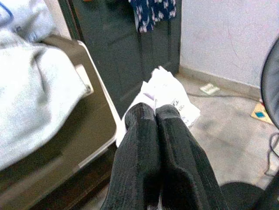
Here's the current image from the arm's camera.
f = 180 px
Question: Pixel column 260, row 187 and the wrapper seen at column 169, row 93: distance? (Unit: cm) Return JSON.
Answer: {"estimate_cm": 86.7}

Question: Does the wrapper seen at column 169, row 93 or pixel column 108, row 24 sit farther from the camera? Return JSON.
Answer: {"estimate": "pixel column 108, row 24"}

Question: Distance of pixel column 39, row 41 from the lens? (Unit: cm) Return JSON.
Answer: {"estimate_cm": 36.8}

Question: Using depth, how far is pixel column 98, row 145 from pixel column 108, row 24? (Unit: cm) Return JSON.
Answer: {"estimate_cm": 65.9}

Question: i need the depth for pixel column 260, row 187
(Unit: cm) Return JSON.
Answer: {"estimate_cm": 74.2}

Question: Is the separation between pixel column 9, row 108 and the camera under 12 cm? Return JSON.
Answer: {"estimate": false}

Question: Pixel column 251, row 169 is how far from the camera? (Unit: cm) Return JSON.
Answer: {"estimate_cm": 79.8}

